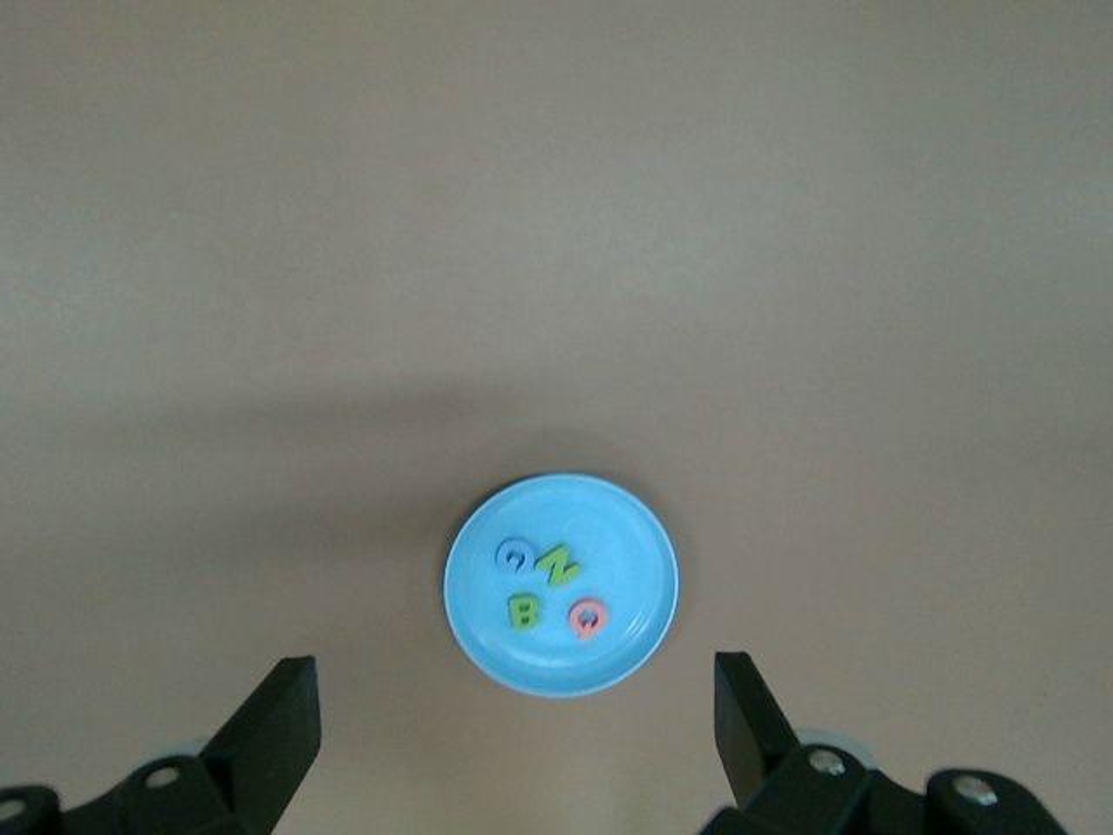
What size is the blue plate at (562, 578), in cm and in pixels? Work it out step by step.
True span ~ 19.5 cm
Edge pixels: (446, 586), (677, 586)
Span in pixels = 677 - 446 = 231 px
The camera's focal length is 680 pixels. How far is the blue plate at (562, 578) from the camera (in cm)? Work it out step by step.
Distance from the camera = focal length * true span / span in pixels = 680 * 19.5 / 231 = 57.4 cm
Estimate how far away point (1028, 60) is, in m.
0.538
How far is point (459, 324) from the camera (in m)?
0.549
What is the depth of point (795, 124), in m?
0.537
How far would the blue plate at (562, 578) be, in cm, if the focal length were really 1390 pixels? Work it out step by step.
Distance from the camera = focal length * true span / span in pixels = 1390 * 19.5 / 231 = 117.3 cm
